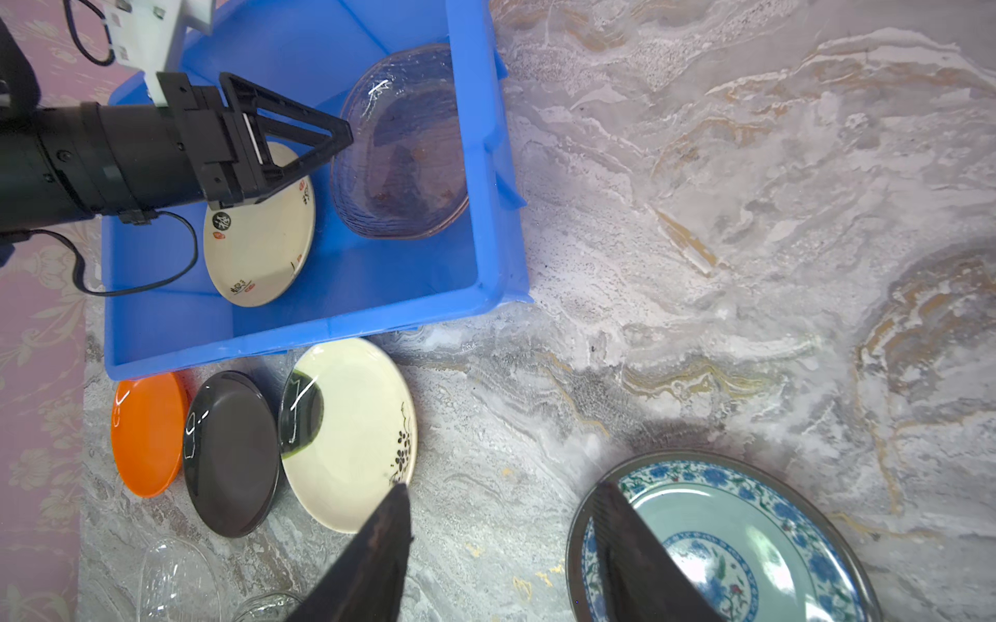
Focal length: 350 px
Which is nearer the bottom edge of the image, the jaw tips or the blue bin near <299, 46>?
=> the jaw tips
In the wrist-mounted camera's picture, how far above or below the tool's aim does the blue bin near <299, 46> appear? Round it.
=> up by 14 cm
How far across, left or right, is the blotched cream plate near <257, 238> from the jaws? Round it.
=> left by 25 cm
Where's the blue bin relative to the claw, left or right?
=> left
